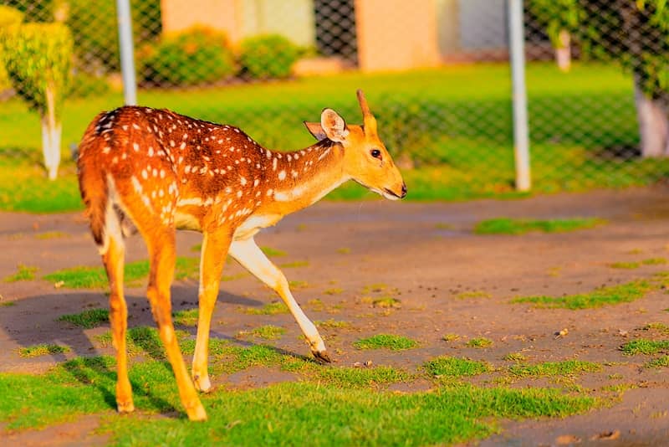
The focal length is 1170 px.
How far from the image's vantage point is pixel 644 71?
15.1 m

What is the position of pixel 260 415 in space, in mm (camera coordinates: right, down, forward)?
(-413, 1070, 6551)

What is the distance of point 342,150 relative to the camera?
8.08 metres

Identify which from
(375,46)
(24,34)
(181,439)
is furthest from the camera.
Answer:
(375,46)

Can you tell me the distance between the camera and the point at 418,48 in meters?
33.4

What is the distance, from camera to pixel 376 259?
37.4 feet

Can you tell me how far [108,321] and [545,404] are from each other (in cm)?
378

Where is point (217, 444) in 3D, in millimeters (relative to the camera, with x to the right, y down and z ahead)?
(-614, 1157, 6145)

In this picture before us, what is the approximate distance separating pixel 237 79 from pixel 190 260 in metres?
19.4

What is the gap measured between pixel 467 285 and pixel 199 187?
361 centimetres

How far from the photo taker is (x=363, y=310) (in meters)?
9.45

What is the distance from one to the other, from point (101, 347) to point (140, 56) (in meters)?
20.9

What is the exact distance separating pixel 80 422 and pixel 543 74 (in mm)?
25687

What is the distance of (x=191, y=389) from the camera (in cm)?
654

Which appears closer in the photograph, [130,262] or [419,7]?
[130,262]

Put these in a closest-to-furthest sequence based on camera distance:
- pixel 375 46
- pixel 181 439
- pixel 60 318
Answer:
pixel 181 439 < pixel 60 318 < pixel 375 46

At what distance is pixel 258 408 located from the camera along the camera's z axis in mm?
6719

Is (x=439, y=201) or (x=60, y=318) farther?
(x=439, y=201)

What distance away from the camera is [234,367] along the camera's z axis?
7.81m

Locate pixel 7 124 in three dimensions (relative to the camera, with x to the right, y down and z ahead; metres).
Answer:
(-5.64, -1.71, 20.23)

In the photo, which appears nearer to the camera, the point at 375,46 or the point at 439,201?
the point at 439,201

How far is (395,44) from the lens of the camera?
33125 mm

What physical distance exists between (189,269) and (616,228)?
184 inches
